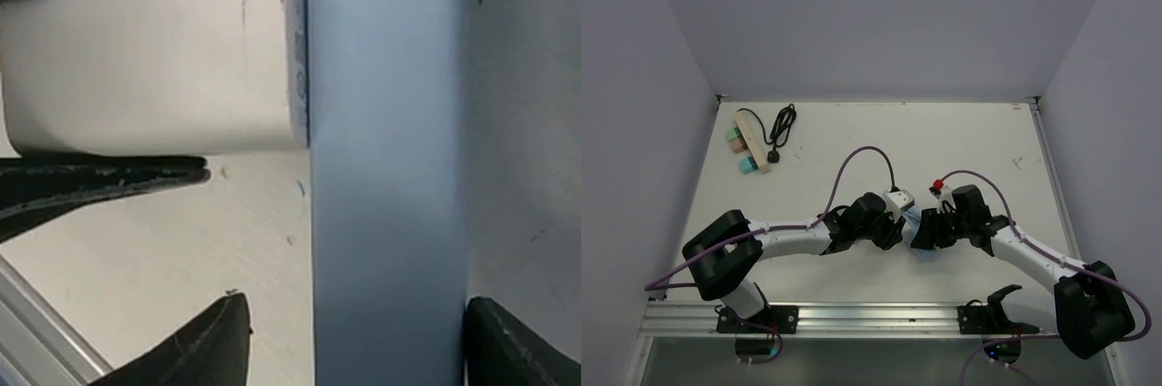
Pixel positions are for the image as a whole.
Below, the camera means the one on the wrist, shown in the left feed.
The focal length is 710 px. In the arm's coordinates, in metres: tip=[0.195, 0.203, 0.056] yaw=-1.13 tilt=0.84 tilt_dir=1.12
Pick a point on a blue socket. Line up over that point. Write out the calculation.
Blue socket: at (385, 234)
Where the gripper would land: (442, 266)
Offset right in the image ~ 0.015 m, ignoring height (the point only appears left of the landing spot because of the viewpoint)
Offset up in the image ~ 0.023 m
Image right, in the arm's axes = (cos(yaw), sin(yaw)) = (cos(-1.13), sin(-1.13)) = (0.427, -0.904)
Image up, in the arm's axes = (-sin(yaw), cos(yaw)) = (0.904, 0.427)
Move = offset right * image right + offset up * image up = 0.015 * (0.427, -0.904) + 0.023 * (0.904, 0.427) = (0.027, -0.004) m
New position = tip + move = (0.195, 0.203) + (0.027, -0.004) = (0.222, 0.199) m
Distance to move = sqrt(0.027**2 + (-0.004)**2) = 0.027 m
Lined up before the move (within 0.02 m)? 0.027 >= 0.02, so no
